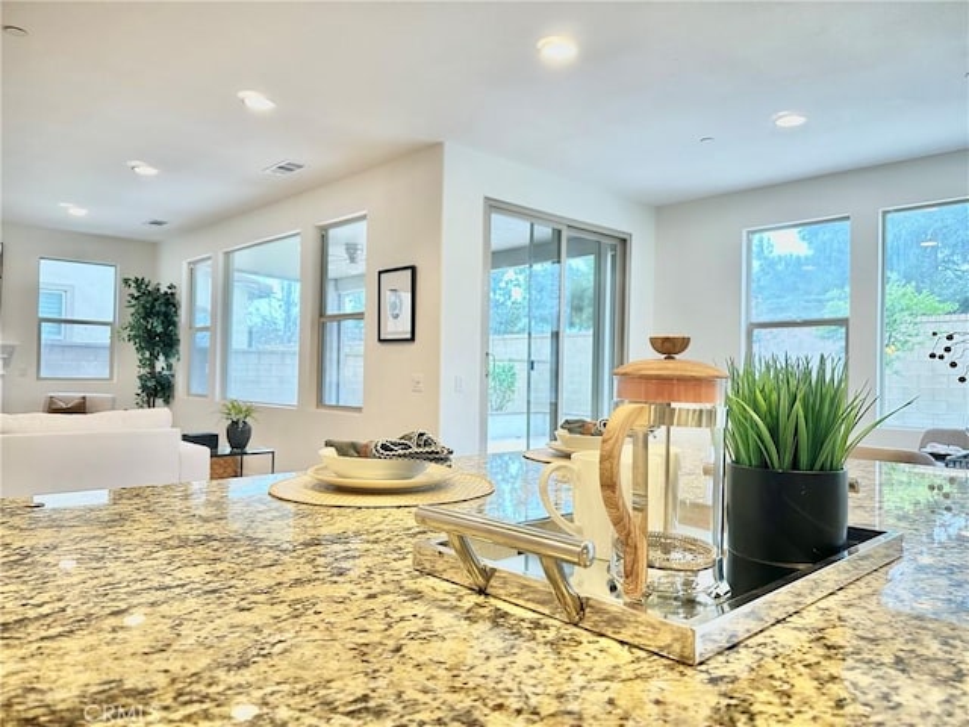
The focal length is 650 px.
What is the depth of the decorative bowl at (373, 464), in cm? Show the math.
Opposite edges: (319, 453), (426, 469)
Actual size ≈ 19.6 cm
Size in pixels = √((426 - 319)² + (469 - 453)²) = 108 px
Depth = focal length × actual size / size in pixels = 650 × 19.6 / 108 = 118.0 cm
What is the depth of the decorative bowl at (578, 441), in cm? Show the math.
Opposite edges: (556, 438), (600, 445)
Actual size ≈ 10.5 cm
Size in pixels = √((600 - 556)² + (445 - 438)²) = 45 px
Depth = focal length × actual size / size in pixels = 650 × 10.5 / 45 = 151.7 cm
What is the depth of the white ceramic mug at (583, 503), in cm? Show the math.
Opposite edges: (597, 451), (597, 560)
Actual size ≈ 12.5 cm
Size in pixels = 560 - 451 = 109 px
Depth = focal length × actual size / size in pixels = 650 × 12.5 / 109 = 74.5 cm
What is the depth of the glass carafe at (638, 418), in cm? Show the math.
Opposite edges: (663, 335), (663, 595)
Actual size ≈ 26.2 cm
Size in pixels = 595 - 335 = 260 px
Depth = focal length × actual size / size in pixels = 650 × 26.2 / 260 = 65.5 cm
